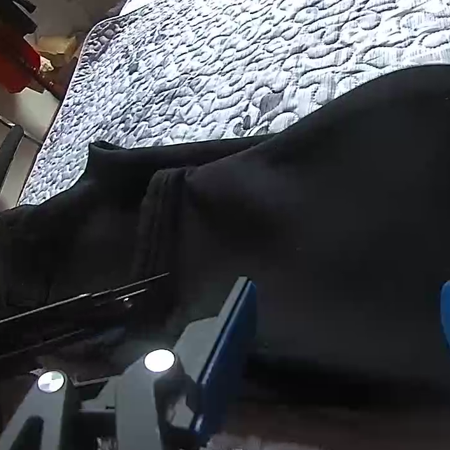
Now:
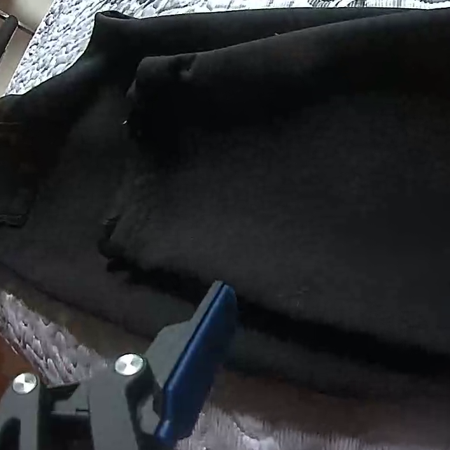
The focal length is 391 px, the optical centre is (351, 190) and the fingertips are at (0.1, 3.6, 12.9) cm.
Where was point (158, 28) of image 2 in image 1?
[140, 155]
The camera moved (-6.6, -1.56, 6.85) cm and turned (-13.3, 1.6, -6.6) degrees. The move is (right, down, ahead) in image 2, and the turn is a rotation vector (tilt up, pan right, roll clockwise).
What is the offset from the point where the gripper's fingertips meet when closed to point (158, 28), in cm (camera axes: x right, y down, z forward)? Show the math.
Same point in image 1: (140, 155)
Lens distortion: too large to triangulate
Depth ≈ 20.3 cm
Right of the camera ≈ -11.8 cm
Down from the camera ≈ -9.9 cm
From the fingertips = (right, down, depth) - fingertips = (-11.8, -9.9, 20.3) - (0.1, 3.6, 12.9) = (-11.9, -13.5, 7.4) cm
Between the fingers? no
